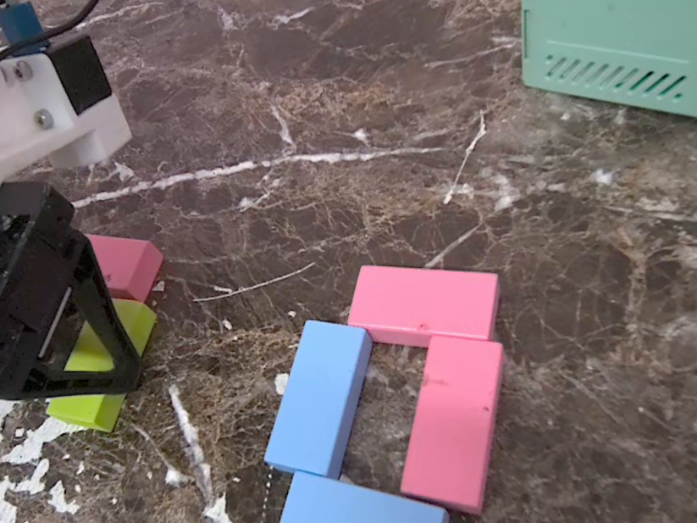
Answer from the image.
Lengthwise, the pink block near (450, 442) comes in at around 6.1 centimetres.
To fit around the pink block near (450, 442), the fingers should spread 2.9 centimetres.
